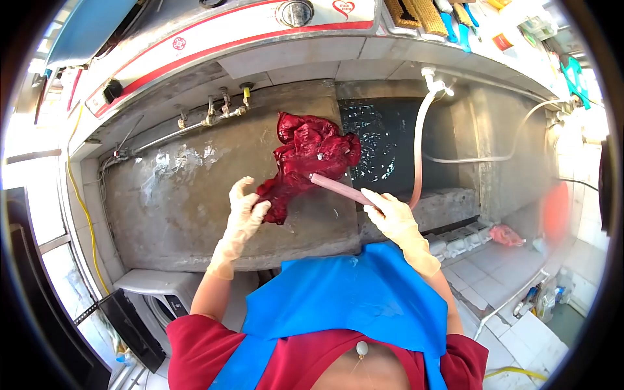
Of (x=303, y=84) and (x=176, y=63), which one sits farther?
(x=303, y=84)

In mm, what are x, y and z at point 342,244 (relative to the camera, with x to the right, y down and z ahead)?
(106, 192, 640)

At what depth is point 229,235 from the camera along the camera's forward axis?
0.38 m

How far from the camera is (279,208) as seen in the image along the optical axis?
476mm

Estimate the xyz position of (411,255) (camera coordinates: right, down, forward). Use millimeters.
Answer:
(205, 138, 351)

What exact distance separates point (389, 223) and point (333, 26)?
384 millimetres

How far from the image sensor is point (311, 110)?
0.60m

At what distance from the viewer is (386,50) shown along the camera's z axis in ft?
1.16

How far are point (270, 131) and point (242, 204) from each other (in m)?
0.30

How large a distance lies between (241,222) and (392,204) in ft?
1.02

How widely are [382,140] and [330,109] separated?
30.3 centimetres

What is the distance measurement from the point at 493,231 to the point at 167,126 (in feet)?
7.36

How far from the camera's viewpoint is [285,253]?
64.2 centimetres

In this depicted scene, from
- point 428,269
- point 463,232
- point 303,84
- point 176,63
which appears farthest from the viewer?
point 463,232

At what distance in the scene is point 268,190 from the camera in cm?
44.5

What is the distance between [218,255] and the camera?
1.233 ft

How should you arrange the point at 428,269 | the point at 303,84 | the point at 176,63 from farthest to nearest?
the point at 303,84
the point at 428,269
the point at 176,63

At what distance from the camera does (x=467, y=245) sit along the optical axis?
1.15 m

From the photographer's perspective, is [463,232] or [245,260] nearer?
[245,260]

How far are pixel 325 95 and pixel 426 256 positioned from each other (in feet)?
1.74

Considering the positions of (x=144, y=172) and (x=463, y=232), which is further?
(x=463, y=232)

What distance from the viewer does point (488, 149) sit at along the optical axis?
1.969 ft

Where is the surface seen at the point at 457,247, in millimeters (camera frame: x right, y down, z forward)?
(1112, 456, 1163)
